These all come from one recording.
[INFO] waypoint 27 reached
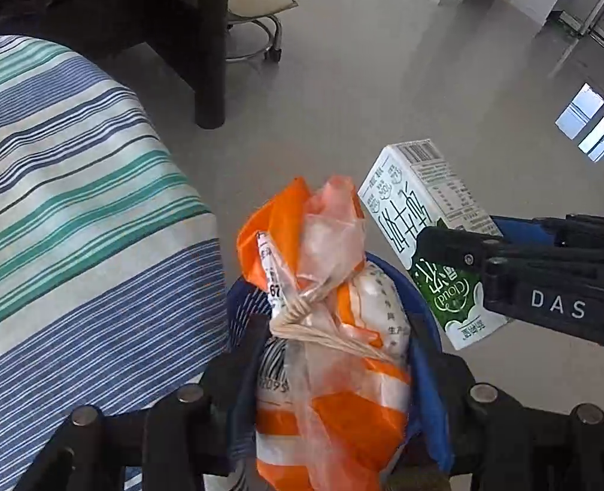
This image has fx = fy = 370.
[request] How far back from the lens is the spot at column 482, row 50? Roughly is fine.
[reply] About 53 in
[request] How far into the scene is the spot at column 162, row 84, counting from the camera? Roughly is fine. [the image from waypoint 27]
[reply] About 32 in
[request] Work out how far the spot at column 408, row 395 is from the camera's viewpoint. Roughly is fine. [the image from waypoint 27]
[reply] About 4 in
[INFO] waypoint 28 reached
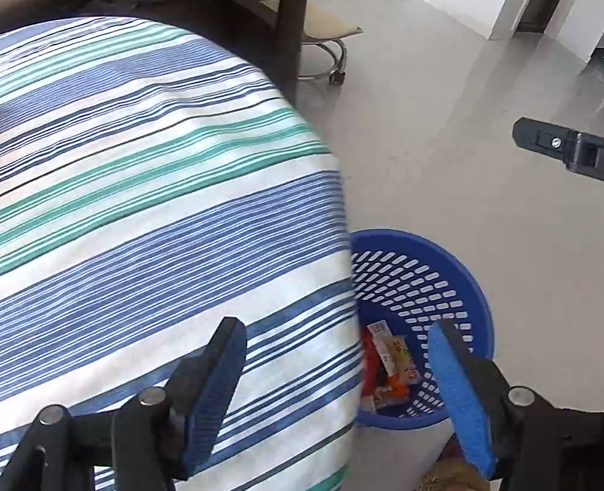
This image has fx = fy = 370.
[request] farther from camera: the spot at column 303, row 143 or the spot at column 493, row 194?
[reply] The spot at column 493, row 194
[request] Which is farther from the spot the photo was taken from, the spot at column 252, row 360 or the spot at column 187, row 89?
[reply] The spot at column 187, row 89
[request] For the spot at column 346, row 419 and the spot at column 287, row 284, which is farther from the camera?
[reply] The spot at column 287, row 284
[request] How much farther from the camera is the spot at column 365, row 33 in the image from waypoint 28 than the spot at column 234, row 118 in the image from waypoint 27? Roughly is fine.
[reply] 20 in
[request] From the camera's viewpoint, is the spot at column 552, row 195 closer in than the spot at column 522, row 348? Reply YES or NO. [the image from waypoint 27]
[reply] NO
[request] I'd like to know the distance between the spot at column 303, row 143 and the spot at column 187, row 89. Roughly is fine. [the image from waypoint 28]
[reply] About 4 in
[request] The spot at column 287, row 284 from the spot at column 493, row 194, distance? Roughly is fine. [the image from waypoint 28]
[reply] About 34 in
